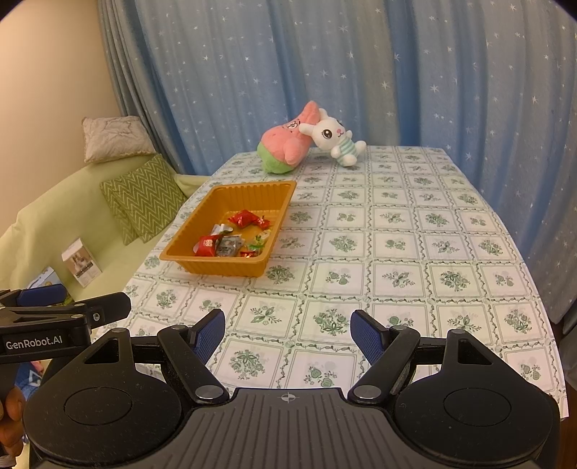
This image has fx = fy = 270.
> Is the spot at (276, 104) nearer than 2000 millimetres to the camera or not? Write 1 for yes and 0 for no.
1
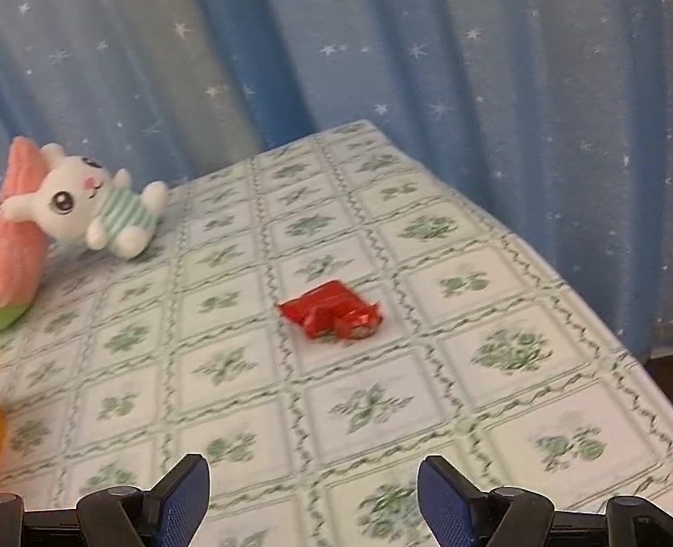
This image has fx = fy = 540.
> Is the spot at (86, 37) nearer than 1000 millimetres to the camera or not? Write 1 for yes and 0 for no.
1
